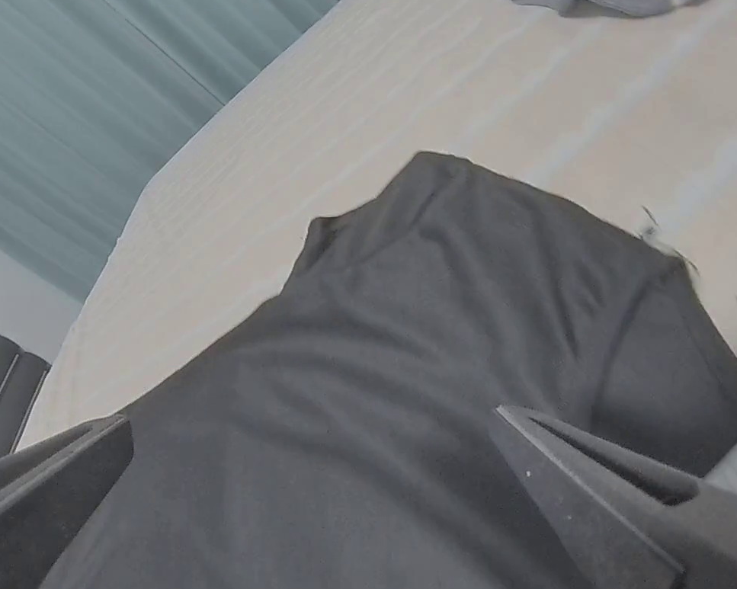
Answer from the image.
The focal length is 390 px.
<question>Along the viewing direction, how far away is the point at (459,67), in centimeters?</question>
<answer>33.0 centimeters</answer>
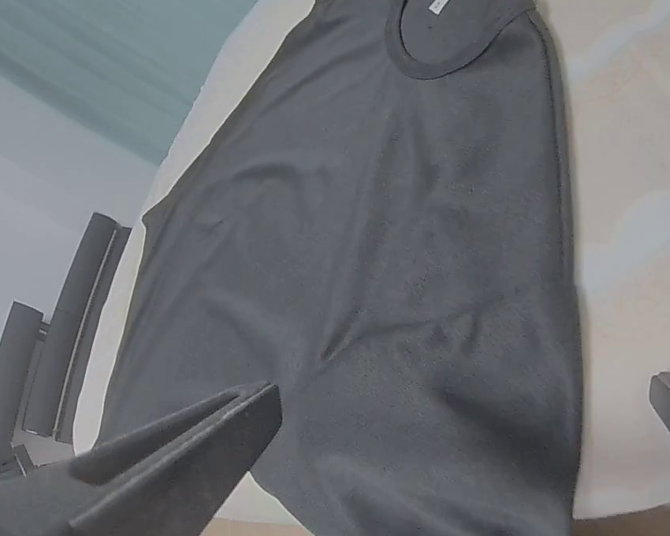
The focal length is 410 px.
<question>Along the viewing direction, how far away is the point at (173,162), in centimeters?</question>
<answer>91.3 centimeters</answer>
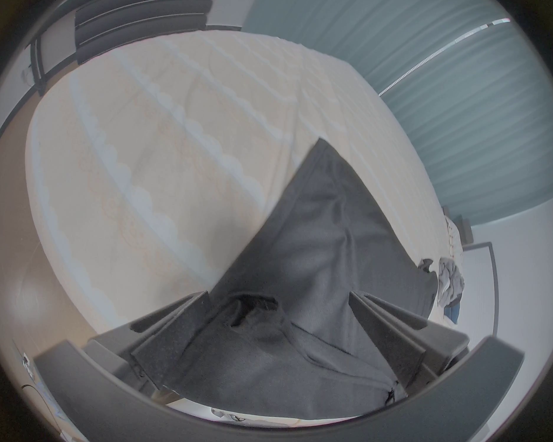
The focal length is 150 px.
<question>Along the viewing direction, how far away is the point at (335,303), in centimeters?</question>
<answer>14.1 centimeters</answer>
